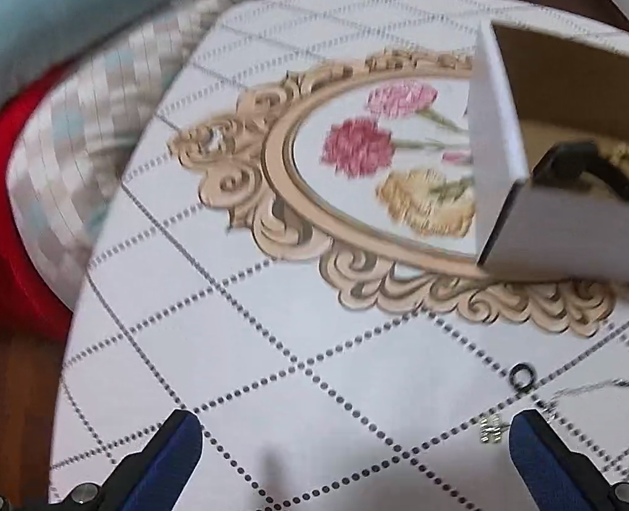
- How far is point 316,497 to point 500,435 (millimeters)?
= 87
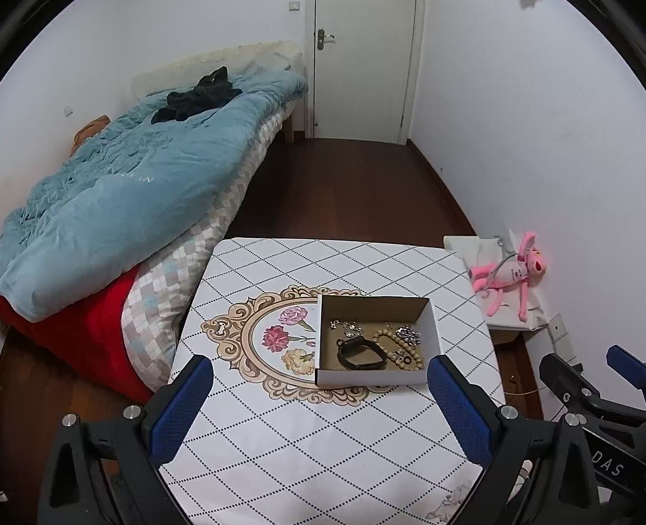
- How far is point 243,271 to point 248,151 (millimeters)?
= 541
